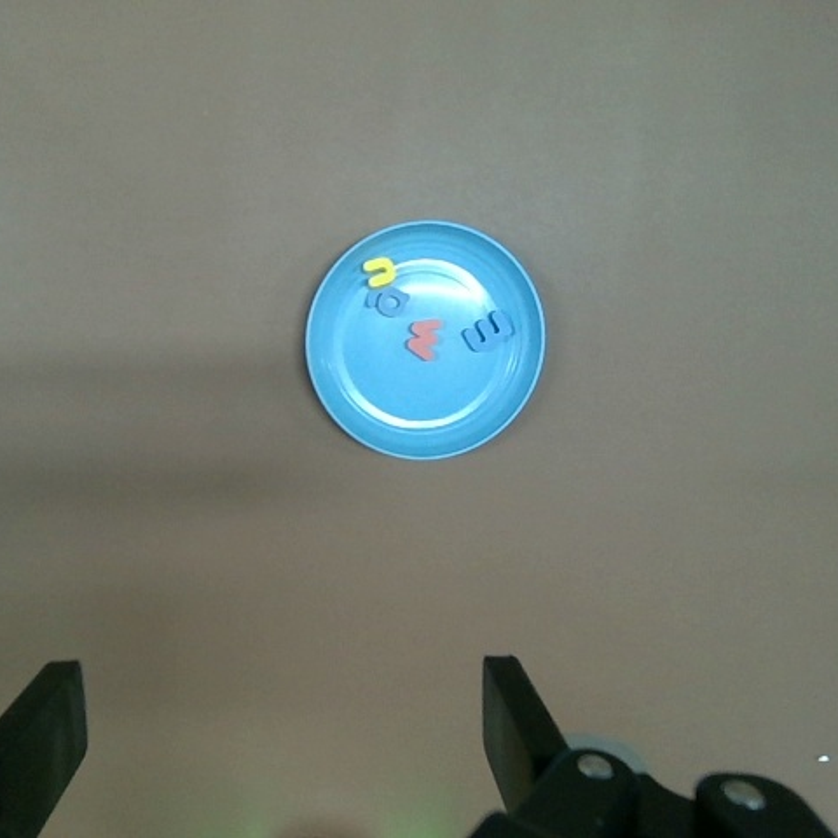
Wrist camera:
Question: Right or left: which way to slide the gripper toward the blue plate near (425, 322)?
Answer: right

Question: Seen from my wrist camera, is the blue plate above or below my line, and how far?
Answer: up by 96 millimeters

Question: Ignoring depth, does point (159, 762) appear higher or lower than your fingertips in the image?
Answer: lower

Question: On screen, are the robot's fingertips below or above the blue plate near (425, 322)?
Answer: below

